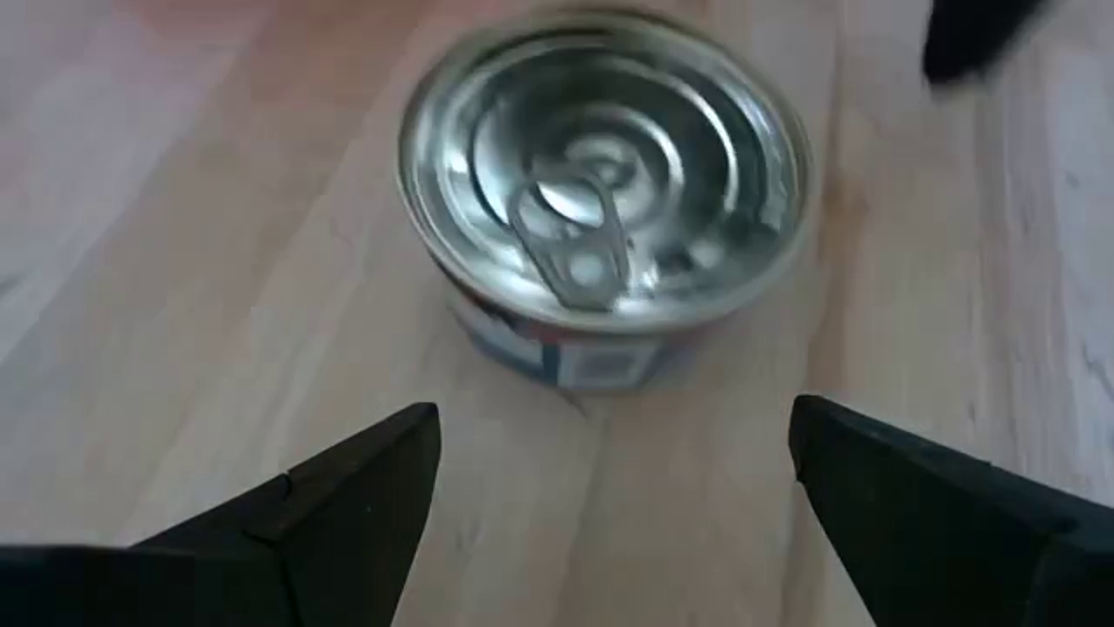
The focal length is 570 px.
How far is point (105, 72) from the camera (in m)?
0.173
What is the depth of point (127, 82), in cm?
17.2
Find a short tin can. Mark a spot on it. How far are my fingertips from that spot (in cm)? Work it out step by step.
Where the fingertips would meet: at (613, 418), depth ≈ 11.0 cm
Short tin can: at (604, 147), depth ≈ 12.0 cm
Forward = object depth − fingertip depth = 12.0 − 11.0 = 1.0 cm
Right of the fingertips ≈ -0.1 cm
Down from the fingertips ≈ -5.6 cm
Total distance = √(forward² + right² + down²) = √(1.0² + (-0.1)² + (-5.6)²) = 5.7 cm
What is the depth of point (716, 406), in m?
0.139
